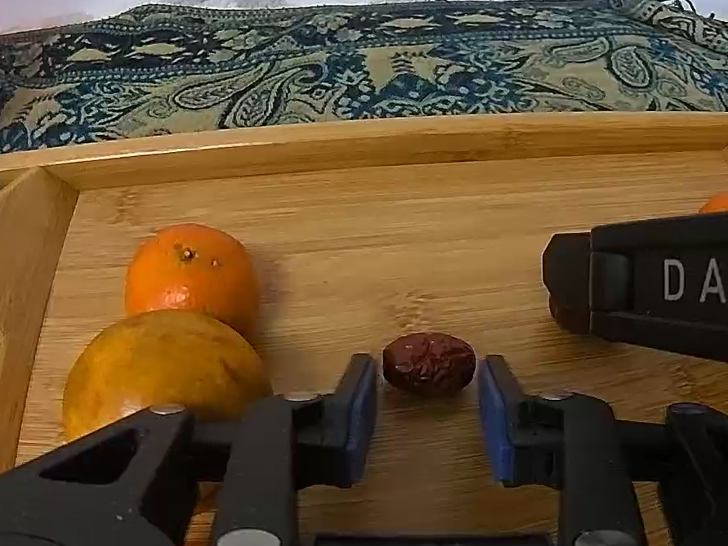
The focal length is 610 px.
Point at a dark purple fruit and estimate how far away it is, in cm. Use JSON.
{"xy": [422, 364], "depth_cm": 16.5}
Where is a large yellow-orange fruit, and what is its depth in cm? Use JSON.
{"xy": [158, 356], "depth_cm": 11.9}
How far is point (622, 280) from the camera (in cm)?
9.8
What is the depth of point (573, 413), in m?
0.094
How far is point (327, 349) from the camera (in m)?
0.184
